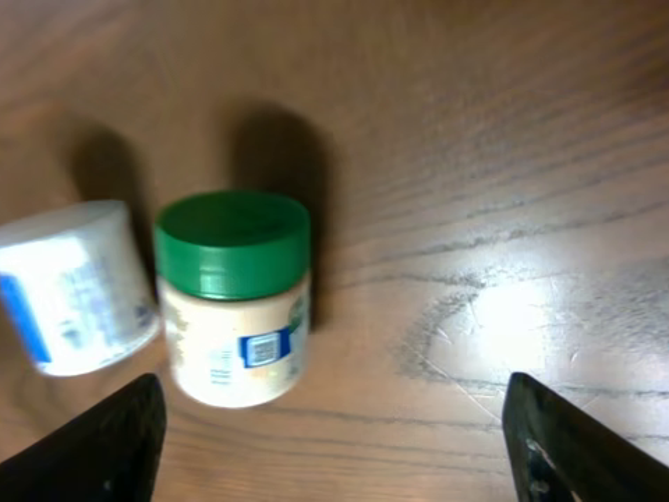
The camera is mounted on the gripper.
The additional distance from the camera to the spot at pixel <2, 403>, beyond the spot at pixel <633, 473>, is 51.2 centimetres.
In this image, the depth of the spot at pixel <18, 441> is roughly 59.8 centimetres.
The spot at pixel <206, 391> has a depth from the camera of 19.7 centimetres.
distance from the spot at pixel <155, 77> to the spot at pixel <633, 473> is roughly 24.9 centimetres
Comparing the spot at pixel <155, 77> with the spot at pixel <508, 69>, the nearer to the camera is the spot at pixel <508, 69>.
